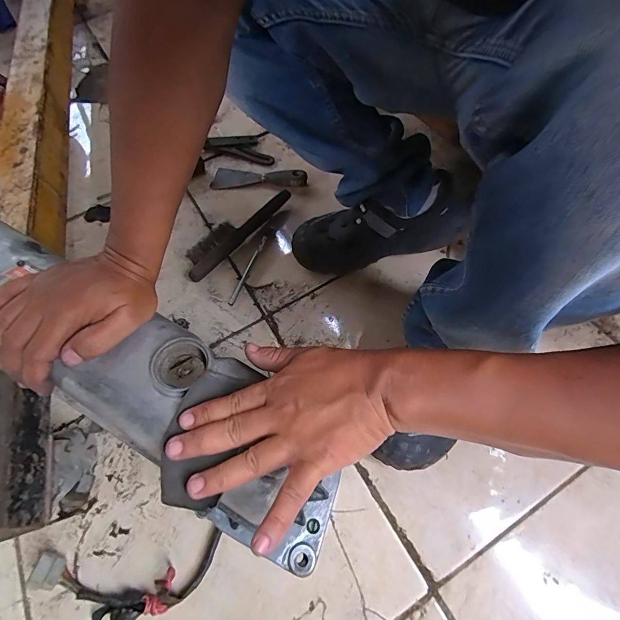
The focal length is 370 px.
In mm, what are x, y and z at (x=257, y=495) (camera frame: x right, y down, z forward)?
(-37, 132, 260)

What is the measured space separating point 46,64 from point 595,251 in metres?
0.85

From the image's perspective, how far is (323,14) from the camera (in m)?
0.36

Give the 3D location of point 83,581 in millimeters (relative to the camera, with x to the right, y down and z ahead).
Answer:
(-259, 311, 418)

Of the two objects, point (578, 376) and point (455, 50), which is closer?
point (578, 376)

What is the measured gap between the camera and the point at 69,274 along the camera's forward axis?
0.31 metres

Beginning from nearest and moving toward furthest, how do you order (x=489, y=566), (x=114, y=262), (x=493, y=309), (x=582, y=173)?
(x=582, y=173) → (x=493, y=309) → (x=114, y=262) → (x=489, y=566)

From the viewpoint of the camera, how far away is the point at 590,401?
199 millimetres

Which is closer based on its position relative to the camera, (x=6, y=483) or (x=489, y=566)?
(x=6, y=483)

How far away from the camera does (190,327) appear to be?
22.55 inches

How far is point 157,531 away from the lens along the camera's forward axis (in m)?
0.44

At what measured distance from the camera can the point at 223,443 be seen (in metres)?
0.26

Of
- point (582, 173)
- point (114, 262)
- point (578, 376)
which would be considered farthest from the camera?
point (114, 262)

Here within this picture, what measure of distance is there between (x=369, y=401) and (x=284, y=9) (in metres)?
0.38

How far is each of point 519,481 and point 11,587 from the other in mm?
603

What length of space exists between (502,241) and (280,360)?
0.18 m

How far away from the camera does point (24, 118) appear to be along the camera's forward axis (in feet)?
1.84

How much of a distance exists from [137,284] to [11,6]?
1.13m

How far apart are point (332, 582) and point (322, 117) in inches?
21.17

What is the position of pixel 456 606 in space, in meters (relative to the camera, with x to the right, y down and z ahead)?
(0.156, 0.315, 0.389)

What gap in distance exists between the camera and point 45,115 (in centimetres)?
57.2

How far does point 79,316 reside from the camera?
0.30m

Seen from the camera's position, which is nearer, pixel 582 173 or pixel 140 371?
pixel 582 173
